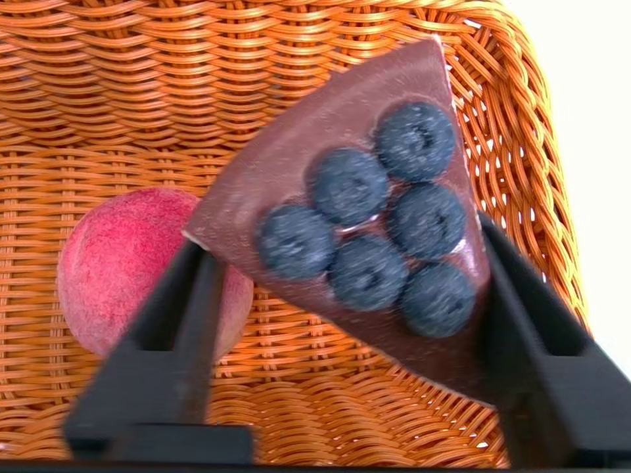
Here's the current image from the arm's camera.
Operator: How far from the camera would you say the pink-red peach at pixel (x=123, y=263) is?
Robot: 13.9 cm.
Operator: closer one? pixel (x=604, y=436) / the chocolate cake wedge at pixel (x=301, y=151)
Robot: Pixel (x=604, y=436).
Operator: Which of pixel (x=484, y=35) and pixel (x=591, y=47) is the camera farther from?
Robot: Pixel (x=591, y=47).
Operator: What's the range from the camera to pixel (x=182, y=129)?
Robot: 20.8 cm.
